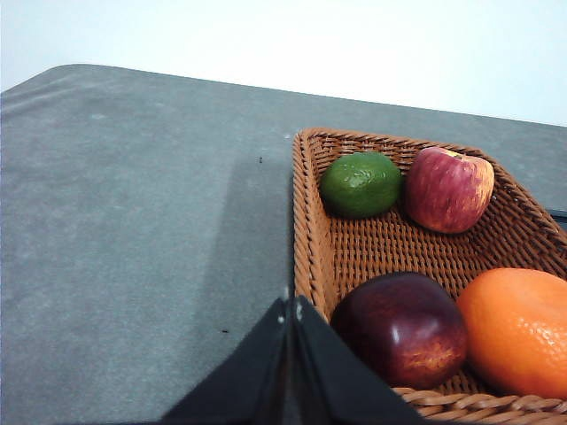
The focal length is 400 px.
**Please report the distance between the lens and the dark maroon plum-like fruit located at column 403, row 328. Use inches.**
7.5

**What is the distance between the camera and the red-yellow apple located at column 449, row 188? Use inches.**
12.9

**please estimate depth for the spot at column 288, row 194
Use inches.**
16.2

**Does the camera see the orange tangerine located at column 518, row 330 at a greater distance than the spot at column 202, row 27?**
Nope

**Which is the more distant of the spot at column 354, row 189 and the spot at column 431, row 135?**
spot at column 431, row 135

